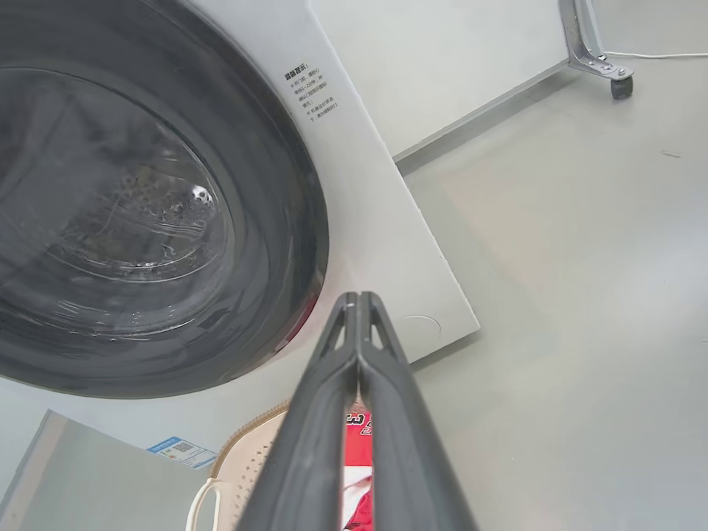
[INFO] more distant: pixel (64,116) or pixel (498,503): Pixel (498,503).
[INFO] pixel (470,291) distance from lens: 68cm.
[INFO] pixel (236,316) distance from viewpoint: 45cm.
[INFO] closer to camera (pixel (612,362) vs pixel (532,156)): Pixel (612,362).
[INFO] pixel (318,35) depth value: 33cm.
